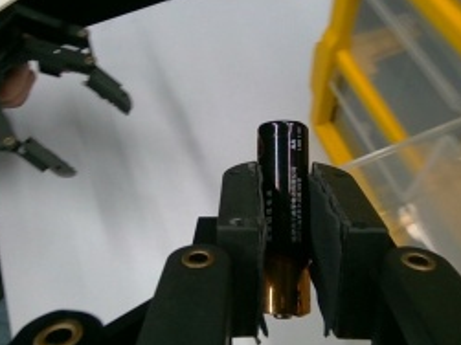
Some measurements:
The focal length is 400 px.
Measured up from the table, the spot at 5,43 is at 16 centimeters.
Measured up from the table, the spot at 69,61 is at 13 centimeters.
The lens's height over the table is 35 centimeters.
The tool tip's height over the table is 24 centimeters.
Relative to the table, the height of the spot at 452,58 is 20 centimeters.
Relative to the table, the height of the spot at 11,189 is 0 centimeters.
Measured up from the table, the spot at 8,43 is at 16 centimeters.
